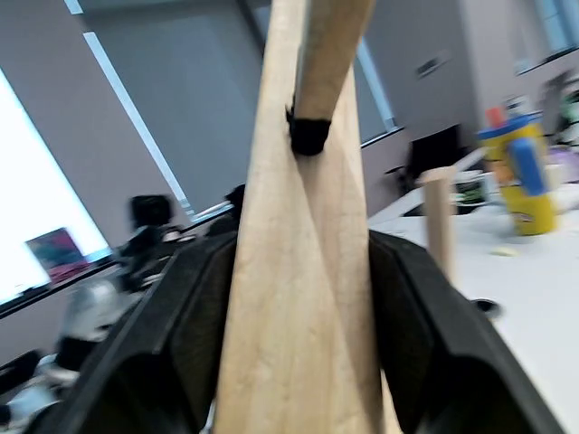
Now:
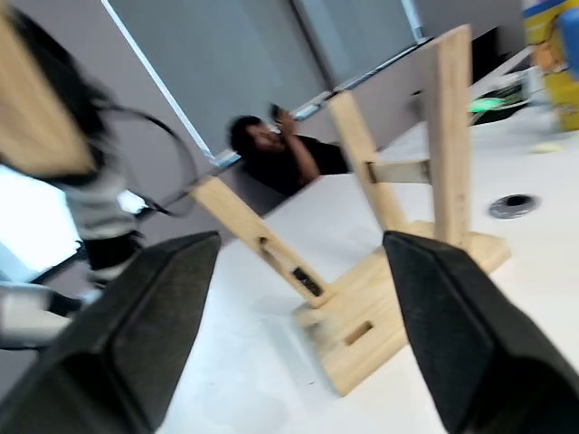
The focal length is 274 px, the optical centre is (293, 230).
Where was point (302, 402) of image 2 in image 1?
out of view
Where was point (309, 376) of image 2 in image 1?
out of view
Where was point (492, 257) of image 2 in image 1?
hidden
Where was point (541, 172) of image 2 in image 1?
[502, 276]
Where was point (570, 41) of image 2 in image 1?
[522, 164]
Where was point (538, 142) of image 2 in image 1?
[498, 243]
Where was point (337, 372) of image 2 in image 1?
out of view
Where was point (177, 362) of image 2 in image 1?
on the gripper
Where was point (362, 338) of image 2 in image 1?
out of view
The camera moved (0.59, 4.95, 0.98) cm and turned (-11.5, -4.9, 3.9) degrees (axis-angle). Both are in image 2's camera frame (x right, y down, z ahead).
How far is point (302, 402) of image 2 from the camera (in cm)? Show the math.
Same point in image 1: out of view, so can't triangulate
Depth ~ 27.7 cm
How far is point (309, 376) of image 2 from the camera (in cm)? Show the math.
Same point in image 1: out of view, so can't triangulate
Depth ~ 29.9 cm
